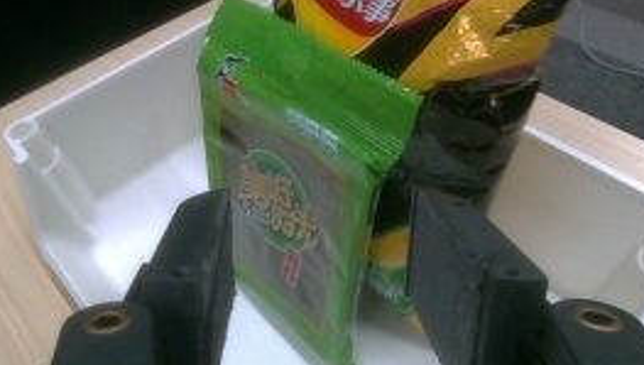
- Is the green seaweed packet @ column 307, row 229 or is the point at column 490, row 287 the farther one from the camera?
- the green seaweed packet @ column 307, row 229
- Range to the yellow chip bag @ column 429, row 11?
- approximately 18.1 cm
- Okay, how far behind the point at column 329, row 353 does the white tray @ column 62, row 165 sit?
- approximately 5.6 cm
- Which is the more distant of the point at column 111, row 184 and the point at column 336, row 236?
- the point at column 111, row 184
- Seen from the camera, which is farther off, the point at column 441, row 79 or the point at column 121, row 273?
- the point at column 121, row 273
- So how far is the yellow chip bag @ column 429, row 11 from the green seaweed packet @ column 307, row 229?
- approximately 10.0 cm
- Along the viewing direction, how far away is the point at column 167, row 290?
- approximately 6.9 cm
